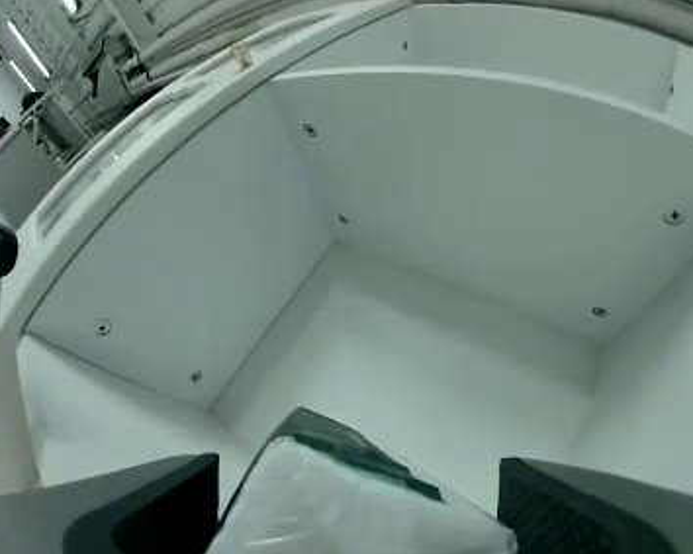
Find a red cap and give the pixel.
I can't spot any red cap.
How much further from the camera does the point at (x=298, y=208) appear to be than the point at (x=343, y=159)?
Close to 60 millimetres.
